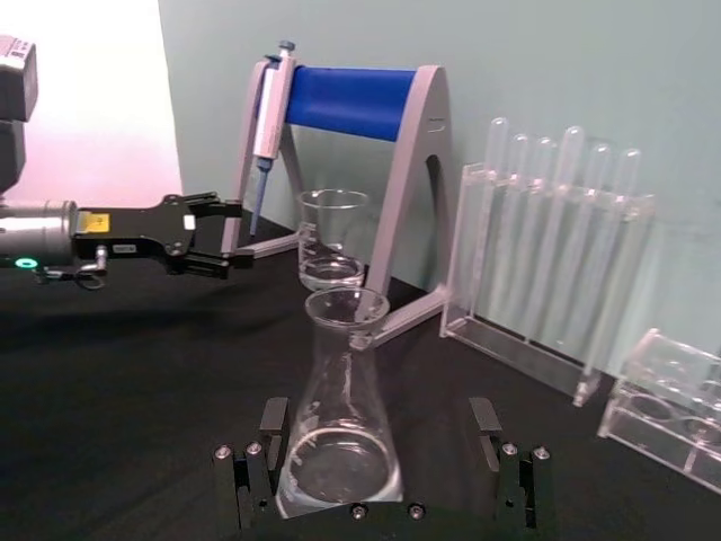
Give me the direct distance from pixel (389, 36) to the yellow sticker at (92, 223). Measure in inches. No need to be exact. approx. 15in
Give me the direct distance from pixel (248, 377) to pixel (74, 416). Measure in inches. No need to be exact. approx. 5in
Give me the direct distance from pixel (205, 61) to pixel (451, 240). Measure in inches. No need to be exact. approx. 26in
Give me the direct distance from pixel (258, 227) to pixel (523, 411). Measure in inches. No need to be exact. approx. 22in
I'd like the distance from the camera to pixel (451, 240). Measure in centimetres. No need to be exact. approx. 51cm
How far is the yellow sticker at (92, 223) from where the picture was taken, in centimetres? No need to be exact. approx. 38cm
